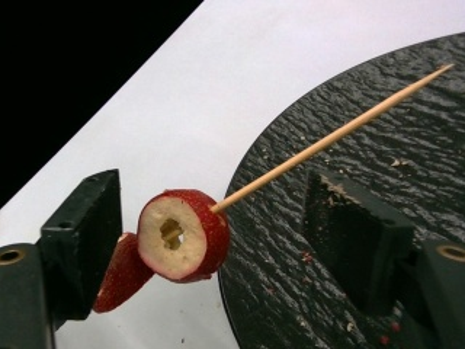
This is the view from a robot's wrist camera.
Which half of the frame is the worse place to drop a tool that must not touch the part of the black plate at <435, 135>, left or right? right
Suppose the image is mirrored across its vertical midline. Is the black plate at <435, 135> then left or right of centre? left
